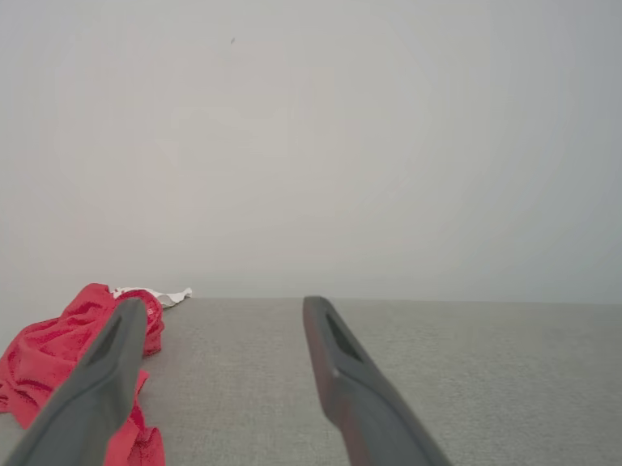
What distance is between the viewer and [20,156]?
0.579 meters

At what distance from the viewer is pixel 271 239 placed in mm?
666

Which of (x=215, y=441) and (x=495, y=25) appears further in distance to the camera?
(x=495, y=25)

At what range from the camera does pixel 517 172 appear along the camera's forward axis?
66.2 cm

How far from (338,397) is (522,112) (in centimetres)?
65.8

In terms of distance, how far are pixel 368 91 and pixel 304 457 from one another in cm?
49.0

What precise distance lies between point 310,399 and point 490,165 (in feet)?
1.573

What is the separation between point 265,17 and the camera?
21.73 inches

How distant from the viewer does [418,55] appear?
58.9cm

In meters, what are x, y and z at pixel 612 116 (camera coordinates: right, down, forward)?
(0.422, -0.164, 0.643)

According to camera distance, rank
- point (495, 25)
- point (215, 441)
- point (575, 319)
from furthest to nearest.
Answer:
1. point (495, 25)
2. point (575, 319)
3. point (215, 441)

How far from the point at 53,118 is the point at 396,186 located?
550 millimetres

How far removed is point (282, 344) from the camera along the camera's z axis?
0.403 m

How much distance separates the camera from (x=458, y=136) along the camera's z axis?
0.634 metres

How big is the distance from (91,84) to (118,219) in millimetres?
219

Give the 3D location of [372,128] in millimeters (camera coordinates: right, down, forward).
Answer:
(87, -154, 618)

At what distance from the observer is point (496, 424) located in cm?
31.1

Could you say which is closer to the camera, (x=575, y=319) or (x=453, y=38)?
(x=575, y=319)

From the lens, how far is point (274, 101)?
0.592 metres

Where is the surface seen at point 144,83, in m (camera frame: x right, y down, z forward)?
(-0.247, -0.225, 0.562)

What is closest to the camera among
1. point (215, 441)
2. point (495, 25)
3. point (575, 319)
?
point (215, 441)

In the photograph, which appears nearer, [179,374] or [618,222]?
[179,374]

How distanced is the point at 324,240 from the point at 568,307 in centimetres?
32.7
